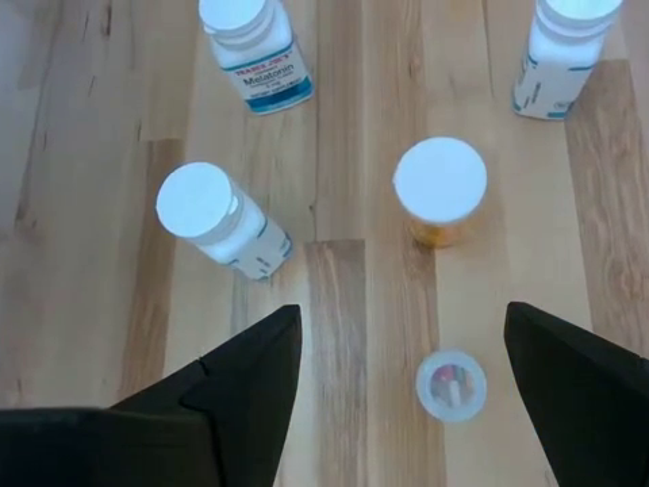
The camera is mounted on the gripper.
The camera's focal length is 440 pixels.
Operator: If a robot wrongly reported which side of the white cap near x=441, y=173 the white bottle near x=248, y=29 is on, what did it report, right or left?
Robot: Right
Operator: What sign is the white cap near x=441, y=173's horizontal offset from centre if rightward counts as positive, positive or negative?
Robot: Positive
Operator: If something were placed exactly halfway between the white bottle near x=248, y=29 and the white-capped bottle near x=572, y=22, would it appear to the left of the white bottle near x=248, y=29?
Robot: No
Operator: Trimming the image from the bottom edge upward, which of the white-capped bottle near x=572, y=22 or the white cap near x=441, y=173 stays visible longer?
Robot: The white-capped bottle
